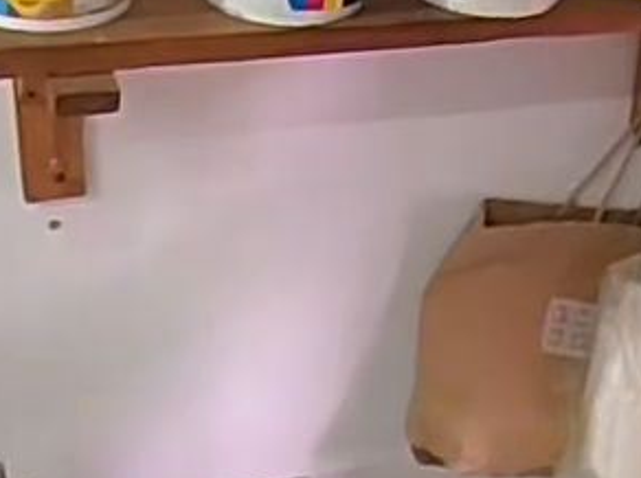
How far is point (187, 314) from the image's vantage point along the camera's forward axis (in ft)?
3.698

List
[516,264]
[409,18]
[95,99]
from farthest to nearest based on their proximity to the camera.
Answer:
[516,264]
[409,18]
[95,99]

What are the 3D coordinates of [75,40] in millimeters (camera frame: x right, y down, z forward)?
(-146, -119, 772)

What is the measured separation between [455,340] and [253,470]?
0.763 ft

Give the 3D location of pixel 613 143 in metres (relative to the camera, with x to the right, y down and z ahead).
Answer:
(0.266, -0.087, 1.158)

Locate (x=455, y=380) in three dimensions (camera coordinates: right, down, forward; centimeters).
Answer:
(12.3, 12.9, 117.0)

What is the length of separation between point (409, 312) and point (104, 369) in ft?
0.930

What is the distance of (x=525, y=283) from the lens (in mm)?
1146

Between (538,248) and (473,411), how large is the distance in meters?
0.166

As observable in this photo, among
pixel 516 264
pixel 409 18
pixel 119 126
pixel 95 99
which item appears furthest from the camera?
pixel 516 264

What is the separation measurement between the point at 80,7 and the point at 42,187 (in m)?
0.257

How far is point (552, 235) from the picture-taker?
3.696 ft

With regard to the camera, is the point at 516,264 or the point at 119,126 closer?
the point at 119,126

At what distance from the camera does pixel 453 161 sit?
3.744ft

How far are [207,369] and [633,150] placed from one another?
1.423 ft

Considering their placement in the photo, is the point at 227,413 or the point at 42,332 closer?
the point at 42,332

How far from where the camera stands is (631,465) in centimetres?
117.2

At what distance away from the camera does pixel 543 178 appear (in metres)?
1.165

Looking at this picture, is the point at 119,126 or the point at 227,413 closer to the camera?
the point at 119,126

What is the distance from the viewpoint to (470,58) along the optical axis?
1.100 metres

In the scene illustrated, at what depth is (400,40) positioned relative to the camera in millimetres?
837

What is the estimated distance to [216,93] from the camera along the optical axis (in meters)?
1.044

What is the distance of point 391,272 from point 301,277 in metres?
0.086
